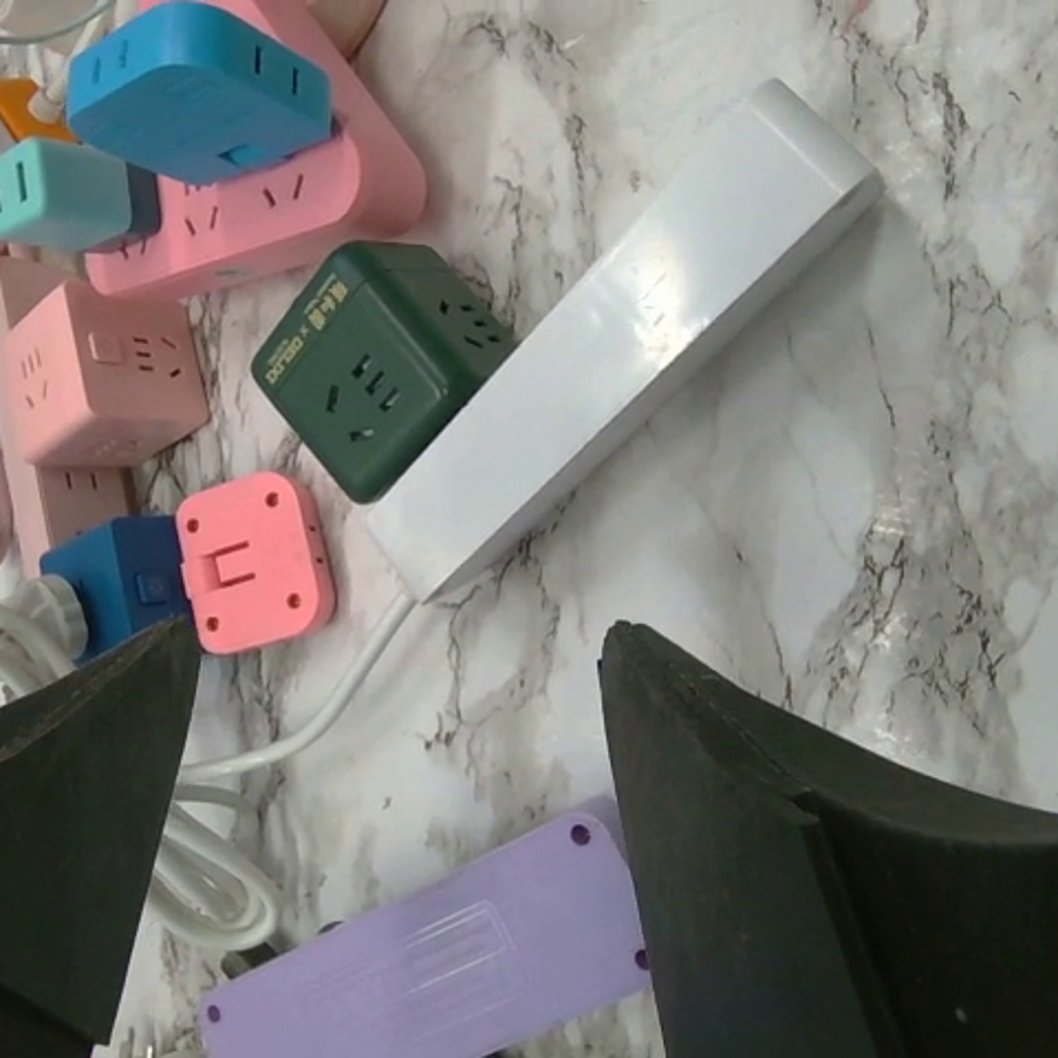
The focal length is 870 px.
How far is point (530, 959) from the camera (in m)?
0.24
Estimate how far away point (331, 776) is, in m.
0.35
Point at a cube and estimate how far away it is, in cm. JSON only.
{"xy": [104, 386], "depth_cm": 34.4}
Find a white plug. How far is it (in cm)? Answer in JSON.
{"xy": [774, 186], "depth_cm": 18.3}
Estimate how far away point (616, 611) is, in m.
0.27
